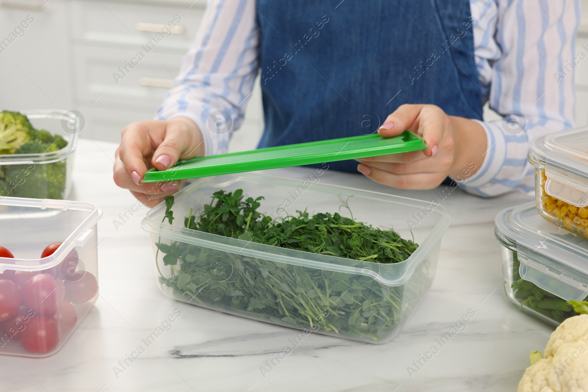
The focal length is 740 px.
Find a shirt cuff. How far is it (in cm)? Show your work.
Pixel: (488, 158)
Opposite edges: (476, 193), (501, 120)
Size in the image = sqrt((501 - 476)^2 + (193 - 120)^2) = 77 px
Physical size ≈ 8.5 cm
Distance from the camera = focal length * physical size / size in the image = 740 * 8.5 / 77 = 81.7 cm
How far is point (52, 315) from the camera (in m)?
0.57
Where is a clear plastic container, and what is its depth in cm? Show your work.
Pixel: (293, 270)
Opposite edges: (154, 248), (434, 270)
Size in the image = sqrt((434 - 154)^2 + (270 - 248)^2) = 281 px
Physical size ≈ 23.0 cm
Distance from the camera = focal length * physical size / size in the image = 740 * 23.0 / 281 = 60.6 cm
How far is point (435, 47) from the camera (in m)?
0.86
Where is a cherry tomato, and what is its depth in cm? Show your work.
Pixel: (42, 294)
Opposite edges: (38, 275), (48, 315)
Size in the image = sqrt((48 - 38)^2 + (315 - 275)^2) = 41 px
Physical size ≈ 3.1 cm
Distance from the camera = focal length * physical size / size in the image = 740 * 3.1 / 41 = 56.0 cm
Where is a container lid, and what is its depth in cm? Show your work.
Pixel: (289, 157)
Opposite edges: (145, 176), (423, 140)
Size in the image = sqrt((423 - 145)^2 + (176 - 140)^2) = 280 px
Physical size ≈ 24.0 cm
Distance from the camera = focal length * physical size / size in the image = 740 * 24.0 / 280 = 63.4 cm
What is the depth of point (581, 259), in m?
0.58
